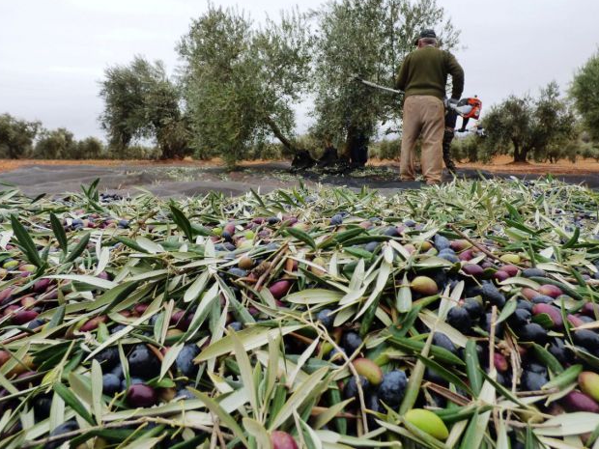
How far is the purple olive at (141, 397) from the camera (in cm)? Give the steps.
Opposite edges: (125, 395), (156, 395)
Real size ≈ 5.1 cm
Apparent size = 156 - 125 = 31 px
Focal length ≈ 360 px
Distance = focal length × real size / apparent size = 360 × 5.1 / 31 = 59.2 cm
